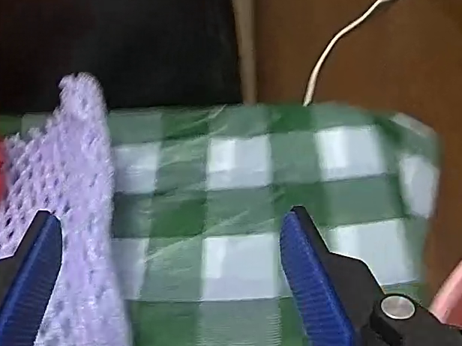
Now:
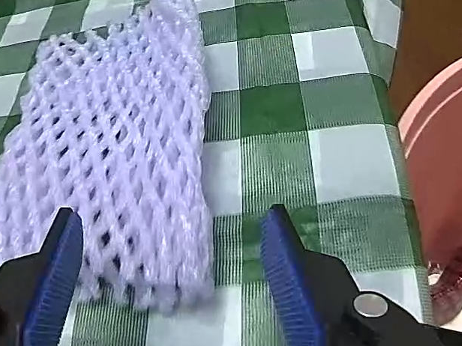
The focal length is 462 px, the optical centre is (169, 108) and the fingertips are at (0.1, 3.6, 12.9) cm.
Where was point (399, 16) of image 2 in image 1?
[434, 178]
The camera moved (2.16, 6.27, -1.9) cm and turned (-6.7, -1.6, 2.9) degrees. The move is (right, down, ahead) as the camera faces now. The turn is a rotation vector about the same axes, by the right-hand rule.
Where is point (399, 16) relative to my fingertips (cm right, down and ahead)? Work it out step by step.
Same point in image 1: (434, 178)
Lens distortion: too large to triangulate
Depth by eye ≈ 25.3 cm
Right of the camera ≈ 14.0 cm
Down from the camera ≈ -5.6 cm
Offset = (right, down, depth) - fingertips = (14.0, -5.6, 25.3) - (0.1, 3.6, 12.9) = (13.9, -9.2, 12.4) cm
Is that point where the fingertips would close? no
